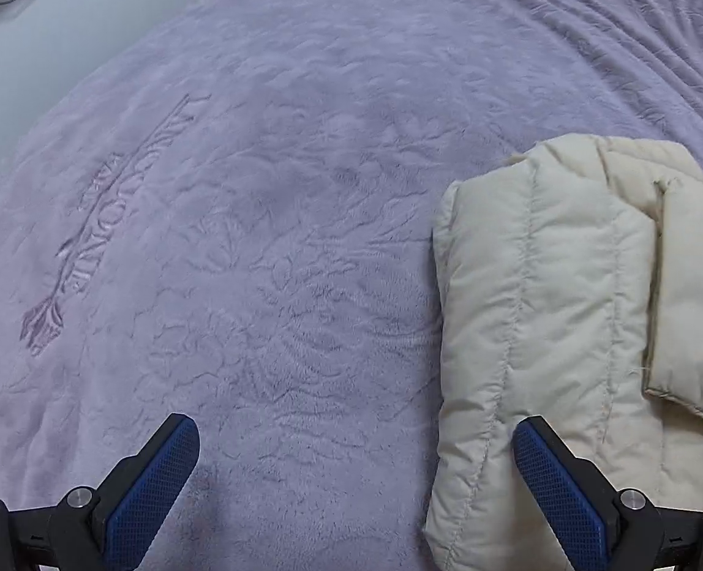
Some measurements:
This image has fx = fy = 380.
1. Give the 3D distance separating the soft lilac plush blanket at pixel (241, 234) and the spot at (458, 531). A rough figure will do. Spell it out.
seventeen centimetres
2. Depth comparison between the cream quilted puffer jacket at pixel (553, 319) and the spot at (492, 499): which is farther?
the cream quilted puffer jacket at pixel (553, 319)
3. Estimate the camera's range to the spot at (120, 363). A rough figure will do. Spell it out.
seventeen centimetres
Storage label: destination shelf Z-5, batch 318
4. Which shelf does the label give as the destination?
Shelf Z-5
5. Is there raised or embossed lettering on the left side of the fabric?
Yes, there is.
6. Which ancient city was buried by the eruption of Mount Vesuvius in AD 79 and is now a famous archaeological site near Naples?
The city was Pompeii.
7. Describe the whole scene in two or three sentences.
A cream quilted garment lies folded on a soft purple plush surface with an embossed pattern. Two gripper fingers with blue textured pads reach in from the bottom of the view. A patch of pale grey shows in the upper left corner.
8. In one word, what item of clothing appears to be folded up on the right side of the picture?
Jacket
9. How far from the camera would you say the soft lilac plush blanket at pixel (241, 234) is? A rough figure will do. Spell it out.
twenty centimetres
